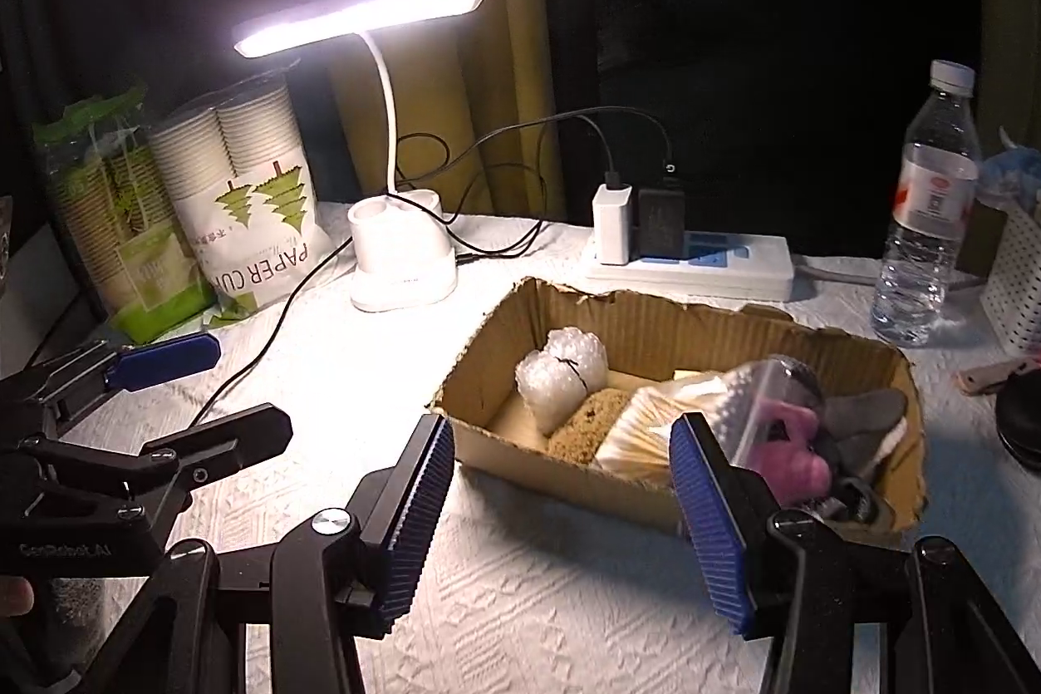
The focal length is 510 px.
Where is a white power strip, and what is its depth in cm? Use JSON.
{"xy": [723, 265], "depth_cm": 42.8}
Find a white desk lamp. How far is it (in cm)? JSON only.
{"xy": [404, 250], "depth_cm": 47.2}
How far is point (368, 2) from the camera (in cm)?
24.5
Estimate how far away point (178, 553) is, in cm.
6.2
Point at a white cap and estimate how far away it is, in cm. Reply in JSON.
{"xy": [949, 77], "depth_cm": 24.8}
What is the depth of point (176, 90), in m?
0.38
